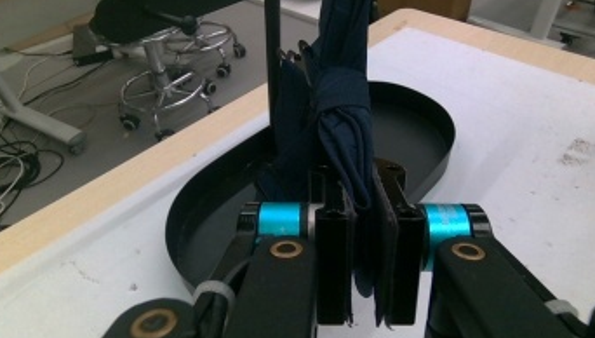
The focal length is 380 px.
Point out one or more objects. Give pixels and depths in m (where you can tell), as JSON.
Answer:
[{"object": "black T-shaped stand", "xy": [274, 60]}, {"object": "black oval tray", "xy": [211, 216], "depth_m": 0.336}]

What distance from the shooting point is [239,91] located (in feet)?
5.532

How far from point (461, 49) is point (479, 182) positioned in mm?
264

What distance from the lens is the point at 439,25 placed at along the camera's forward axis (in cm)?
62.3

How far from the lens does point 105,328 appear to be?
27.0cm

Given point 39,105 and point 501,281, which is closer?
point 501,281

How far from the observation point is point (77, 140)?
1.424 m

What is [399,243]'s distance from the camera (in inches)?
3.18

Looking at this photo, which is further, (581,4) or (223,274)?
(581,4)

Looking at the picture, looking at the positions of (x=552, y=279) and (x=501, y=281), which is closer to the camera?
(x=501, y=281)

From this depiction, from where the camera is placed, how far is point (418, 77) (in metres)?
0.474

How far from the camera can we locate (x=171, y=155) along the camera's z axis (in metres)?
0.428

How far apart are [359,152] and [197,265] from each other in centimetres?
24.1

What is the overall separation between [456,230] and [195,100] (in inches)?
65.12

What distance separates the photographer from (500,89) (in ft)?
1.454

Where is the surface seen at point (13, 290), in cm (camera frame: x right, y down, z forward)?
(-21.8, 9.3, 29.8)

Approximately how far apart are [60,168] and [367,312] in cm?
144.6

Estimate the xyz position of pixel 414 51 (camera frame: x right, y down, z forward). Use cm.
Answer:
(16.6, -16.5, 52.4)
